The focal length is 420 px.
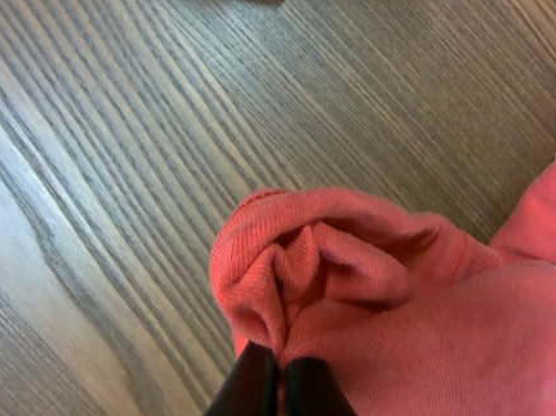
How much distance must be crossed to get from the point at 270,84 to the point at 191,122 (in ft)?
0.133

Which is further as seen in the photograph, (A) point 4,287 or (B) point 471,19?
(A) point 4,287

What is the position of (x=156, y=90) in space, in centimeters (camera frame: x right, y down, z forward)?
(-5.6, -5.5, 19.4)

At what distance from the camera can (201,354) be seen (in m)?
0.205

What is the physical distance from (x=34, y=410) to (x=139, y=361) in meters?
0.063

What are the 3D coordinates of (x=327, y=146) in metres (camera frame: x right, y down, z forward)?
(0.022, -0.028, 0.191)

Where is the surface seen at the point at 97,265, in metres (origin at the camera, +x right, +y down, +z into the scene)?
(-0.088, 0.028, 0.205)

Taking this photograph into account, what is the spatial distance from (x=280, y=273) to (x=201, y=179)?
0.344 feet

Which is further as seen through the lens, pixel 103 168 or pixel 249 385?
pixel 103 168

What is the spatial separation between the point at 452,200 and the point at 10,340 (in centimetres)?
22.6

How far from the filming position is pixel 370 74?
187 millimetres

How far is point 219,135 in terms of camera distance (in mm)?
194

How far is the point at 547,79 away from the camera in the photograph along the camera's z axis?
182 mm

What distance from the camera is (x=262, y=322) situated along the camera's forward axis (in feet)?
0.327

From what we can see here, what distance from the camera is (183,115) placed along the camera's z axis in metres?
0.195

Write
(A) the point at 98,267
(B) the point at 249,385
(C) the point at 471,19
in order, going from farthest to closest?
(A) the point at 98,267 → (C) the point at 471,19 → (B) the point at 249,385

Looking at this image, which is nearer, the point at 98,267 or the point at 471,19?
the point at 471,19

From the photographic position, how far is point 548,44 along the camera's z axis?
18.0cm

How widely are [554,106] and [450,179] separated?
0.056 metres

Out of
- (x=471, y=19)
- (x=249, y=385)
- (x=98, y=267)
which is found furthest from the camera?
(x=98, y=267)

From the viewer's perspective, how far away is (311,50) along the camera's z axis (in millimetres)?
188

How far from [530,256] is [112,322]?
0.193 meters

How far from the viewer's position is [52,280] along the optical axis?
8.15 inches
